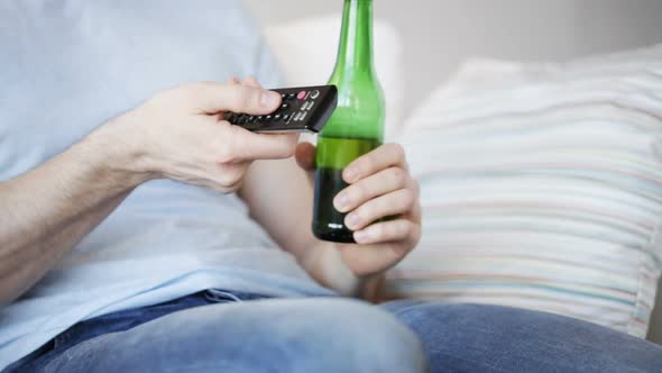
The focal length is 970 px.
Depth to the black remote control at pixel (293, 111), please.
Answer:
72.5 cm.
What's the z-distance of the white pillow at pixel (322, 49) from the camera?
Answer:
121.7 cm.
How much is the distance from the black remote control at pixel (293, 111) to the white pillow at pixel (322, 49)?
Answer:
50.6 cm.
